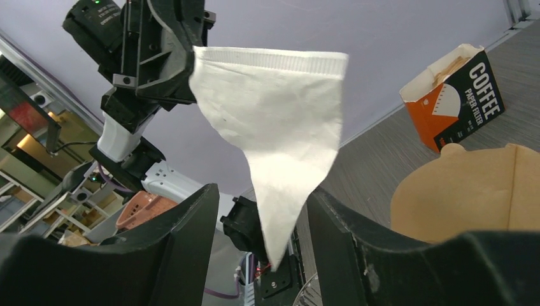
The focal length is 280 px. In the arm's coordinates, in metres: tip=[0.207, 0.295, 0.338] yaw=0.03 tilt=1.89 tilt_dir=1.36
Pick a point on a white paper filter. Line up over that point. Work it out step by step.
White paper filter: at (267, 92)
Spot straight below the gripper: (277, 208)
Error right in the picture ≈ 0.031 m, after correcting for the viewing angle (in raw pixels, the point is left of the landing spot)
Error up in the picture ≈ 0.019 m
Picture right, in the arm's axes = (cos(yaw), sin(yaw)) = (cos(0.03), sin(0.03)) = (1.000, 0.030)
Picture up, in the arm's axes = (-sin(yaw), cos(yaw)) = (-0.030, 1.000)
Move = error right × picture right + error up × picture up = 0.031 × (1.000, 0.030) + 0.019 × (-0.030, 1.000) = (0.030, 0.020) m
Target = tip + move = (0.207, 0.295) + (0.030, 0.020) = (0.237, 0.315) m
Length of the move = √(0.030² + 0.020²) = 0.036 m
Lined up already (within 0.02 m)? 0.036 ≥ 0.02, so no
